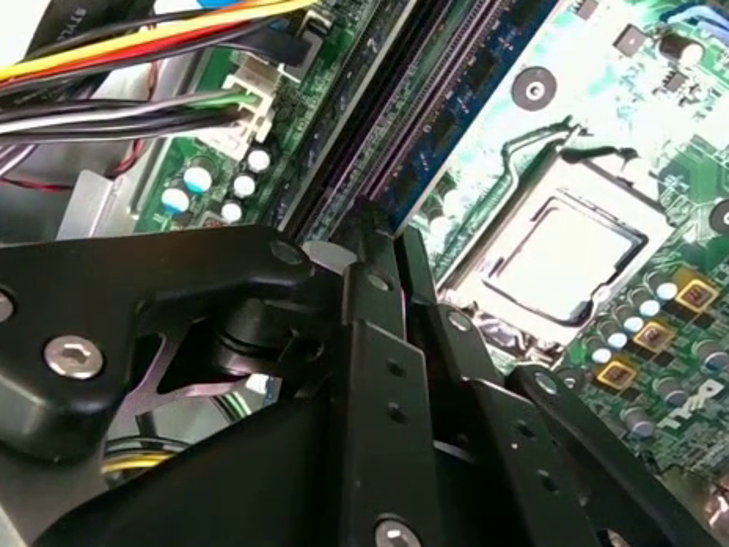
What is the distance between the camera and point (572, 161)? 0.18 m
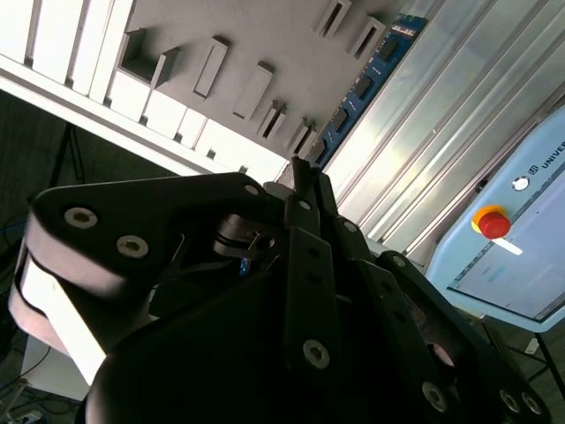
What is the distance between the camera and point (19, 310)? 0.09 m
